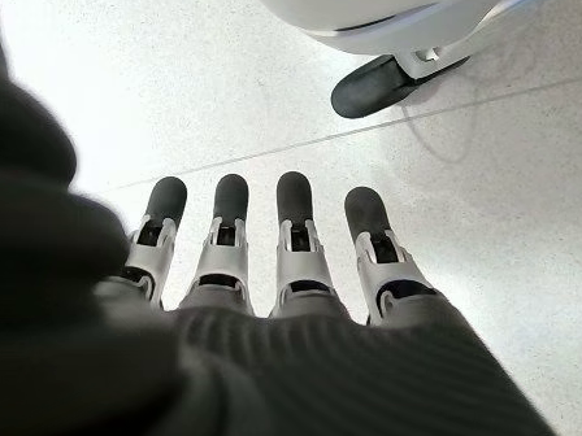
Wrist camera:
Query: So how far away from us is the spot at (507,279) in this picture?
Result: 548 mm.
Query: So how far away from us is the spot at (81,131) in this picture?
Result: 625 mm.
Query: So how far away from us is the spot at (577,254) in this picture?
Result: 527 mm.
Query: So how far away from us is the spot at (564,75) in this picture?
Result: 497 mm.
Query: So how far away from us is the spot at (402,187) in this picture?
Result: 550 mm.
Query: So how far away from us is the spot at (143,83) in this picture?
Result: 597 mm.
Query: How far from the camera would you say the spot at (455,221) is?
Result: 546 mm.
